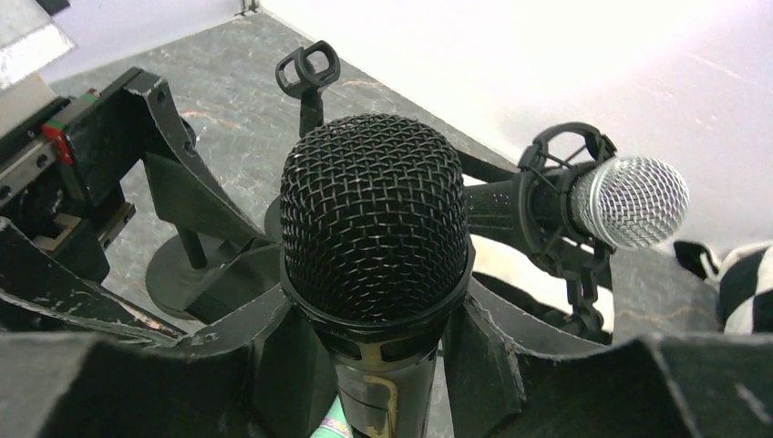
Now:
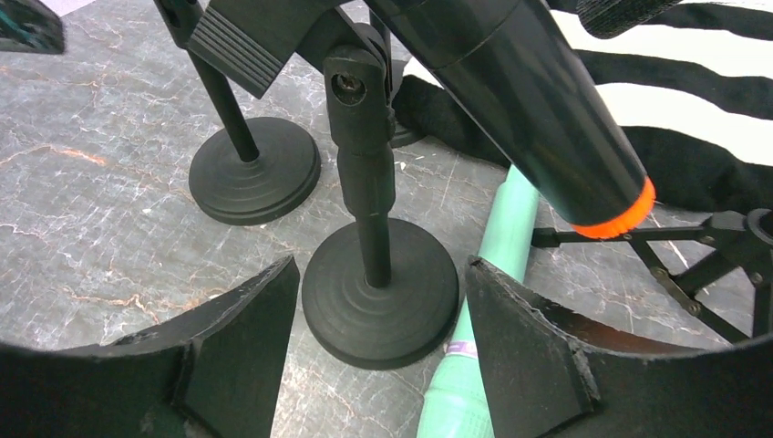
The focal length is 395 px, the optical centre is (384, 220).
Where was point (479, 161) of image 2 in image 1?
hidden
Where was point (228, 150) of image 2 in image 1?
[181, 256]
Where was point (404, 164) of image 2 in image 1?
hidden
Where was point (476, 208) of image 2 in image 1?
hidden
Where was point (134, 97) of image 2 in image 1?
hidden
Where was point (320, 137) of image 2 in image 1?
hidden
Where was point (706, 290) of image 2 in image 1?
hidden
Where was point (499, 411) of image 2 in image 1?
on the gripper
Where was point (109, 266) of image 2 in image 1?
hidden
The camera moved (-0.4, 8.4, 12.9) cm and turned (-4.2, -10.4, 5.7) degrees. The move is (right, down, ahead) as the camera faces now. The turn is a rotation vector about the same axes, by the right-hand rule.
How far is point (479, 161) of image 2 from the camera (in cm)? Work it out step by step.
Match in image 1: hidden, so can't triangulate
Estimated depth ~ 34.2 cm
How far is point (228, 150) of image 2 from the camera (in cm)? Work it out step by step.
Match in image 1: (181, 256)
Lens distortion: small
With the camera's turn undone = (181, 256) rotated by (4.2, 10.4, -5.7) degrees = (268, 240)
Parallax in y = 240 - 150 = 90 px
Pixels from centre = 240 - 220 = 20 px
Depth = (focal length * move down - pixels from centre * move ahead) / parallax = (395 * 8.4 - 20 * 12.9) / 90 = (3318 - 258) / 90 = 3060 / 90 = 34.0 cm
